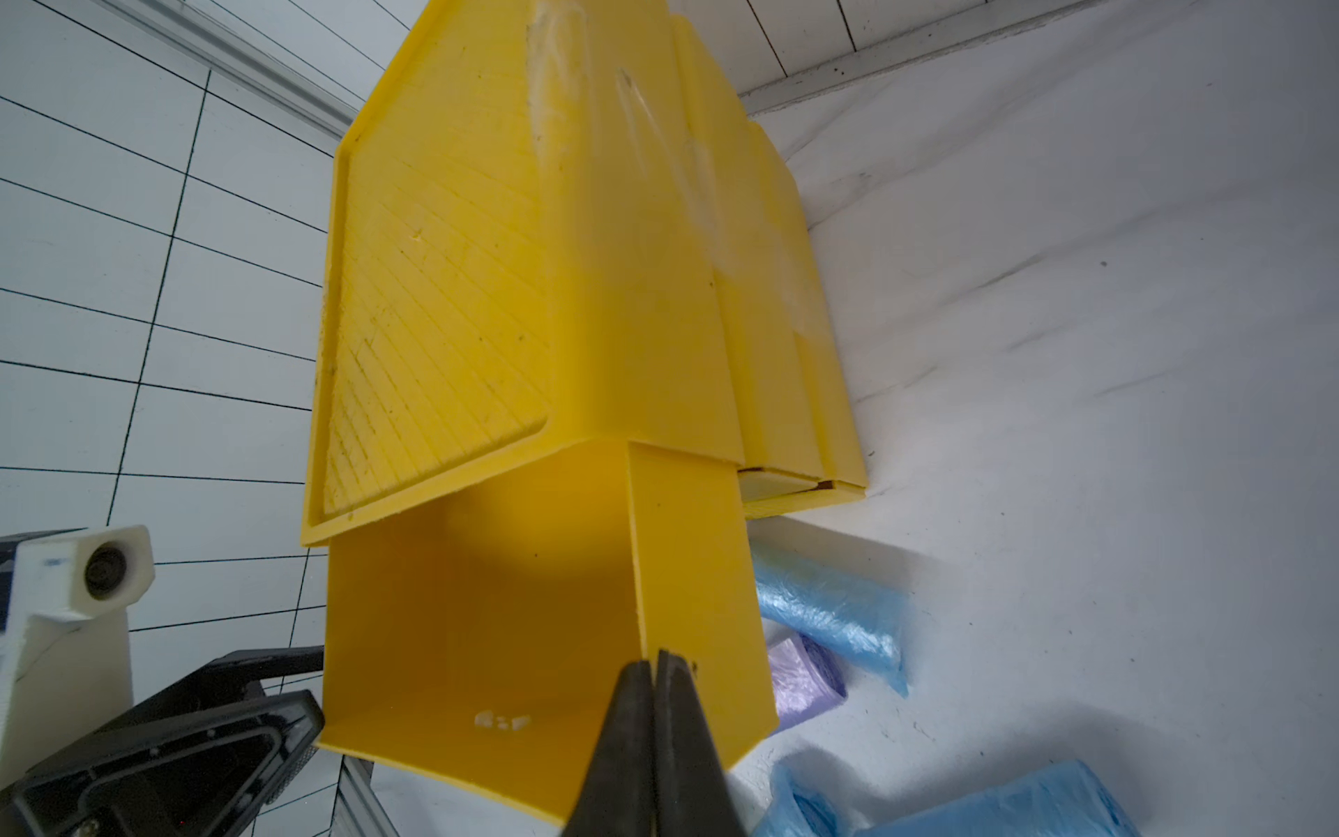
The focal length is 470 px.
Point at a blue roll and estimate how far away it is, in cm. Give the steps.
Location: (825, 602)
Endpoints: (816, 641), (853, 575)
Size in pixels = √((853 − 816)² + (641 − 575)²) = 76 px
Physical size ≈ 3.8 cm
Depth = focal length × physical size / size in pixels = 470 × 3.8 / 76 = 23.5 cm
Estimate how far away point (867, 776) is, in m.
0.249
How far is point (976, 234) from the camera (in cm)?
25.7
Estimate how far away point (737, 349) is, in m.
0.163
